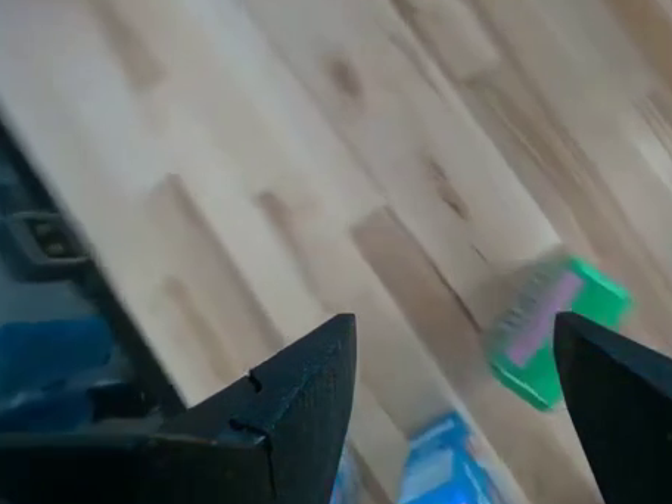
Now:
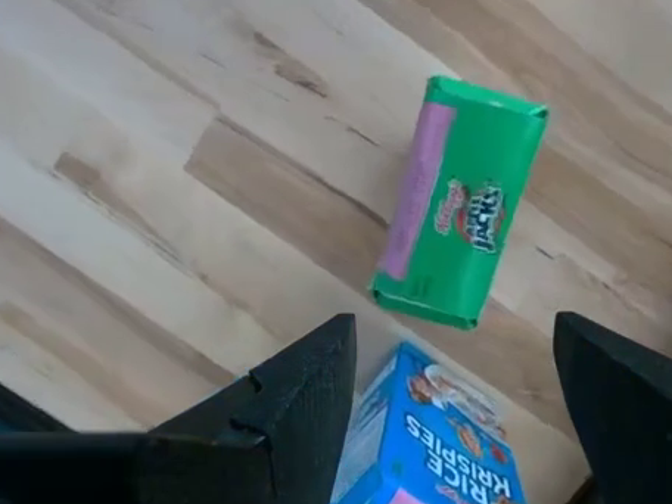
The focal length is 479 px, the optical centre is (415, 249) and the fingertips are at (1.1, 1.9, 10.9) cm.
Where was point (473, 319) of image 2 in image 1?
[548, 405]
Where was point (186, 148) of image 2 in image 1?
[354, 216]
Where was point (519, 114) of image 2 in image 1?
[615, 295]
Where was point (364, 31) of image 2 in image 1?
[504, 182]
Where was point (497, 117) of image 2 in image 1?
[604, 291]
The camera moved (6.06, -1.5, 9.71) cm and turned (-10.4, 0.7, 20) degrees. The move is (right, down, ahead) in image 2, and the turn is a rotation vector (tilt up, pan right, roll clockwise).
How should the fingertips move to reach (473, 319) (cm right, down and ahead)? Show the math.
Match in image 1: (548, 405)
Lens distortion: small
Without the rotation = (548, 405) rotated by (10.4, -0.7, -20) degrees = (567, 263)
Parallax in x = 567 - 473 = 94 px
Pixels from centre = 567 - 415 = 152 px
Depth = (focal length · move right - pixels from centre · move ahead) / parallax = (479 · 6.06 - 152 · 9.71) / 94 = (2902.74 - 1475.92) / 94 = 1426.82 / 94 = 15.2 cm
Right of the camera = (x - centre x) · depth / focal length = (473 - 415) · 15.2 / 479 = 1.8 cm
Down from the camera = (y - centre y) · depth / focal length = (319 - 249) · 15.2 / 479 = 2.2 cm
From the fingertips = (right, down, depth) - fingertips = (1.8, 2.2, 15.2) - (1.1, 1.9, 10.9) = (0.7, 0.3, 4.3) cm
Is that point where the fingertips would close? no
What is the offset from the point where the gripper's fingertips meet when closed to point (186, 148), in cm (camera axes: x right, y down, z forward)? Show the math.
Match in image 1: (354, 216)
Lens distortion: small
Without the rotation = (354, 216) rotated by (10.4, -0.7, -20) degrees = (323, 153)
Parallax in x = 323 - 186 = 137 px
Pixels from centre = 323 - 415 = -92 px
Depth = (focal length · move right - pixels from centre · move ahead) / parallax = (479 · 6.06 - (-92) · 9.71) / 137 = (2902.74 - (-893.32)) / 137 = 3796.06 / 137 = 27.7 cm
Right of the camera = (x - centre x) · depth / focal length = (186 - 415) · 27.7 / 479 = -13.2 cm
Down from the camera = (y - centre y) · depth / focal length = (148 - 249) · 27.7 / 479 = -5.8 cm
From the fingertips = (right, down, depth) - fingertips = (-13.2, -5.8, 27.7) - (1.1, 1.9, 10.9) = (-14.3, -7.7, 16.8) cm
Is that point where the fingertips would close? no
